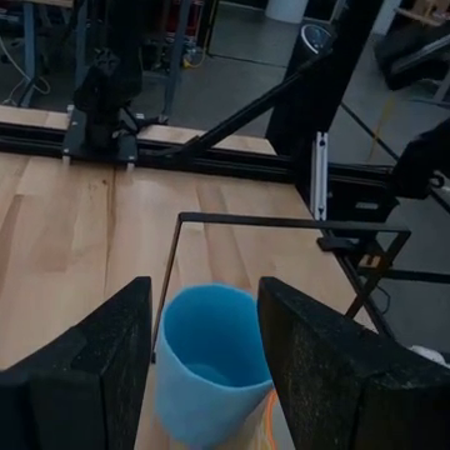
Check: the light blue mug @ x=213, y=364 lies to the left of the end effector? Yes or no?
no
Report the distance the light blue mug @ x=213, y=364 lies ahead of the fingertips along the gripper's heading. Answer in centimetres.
20
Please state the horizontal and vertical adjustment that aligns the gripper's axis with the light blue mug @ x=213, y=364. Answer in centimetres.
right 2 / down 18
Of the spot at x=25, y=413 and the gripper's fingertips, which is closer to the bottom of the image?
the spot at x=25, y=413
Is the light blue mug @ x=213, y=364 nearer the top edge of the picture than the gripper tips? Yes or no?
no
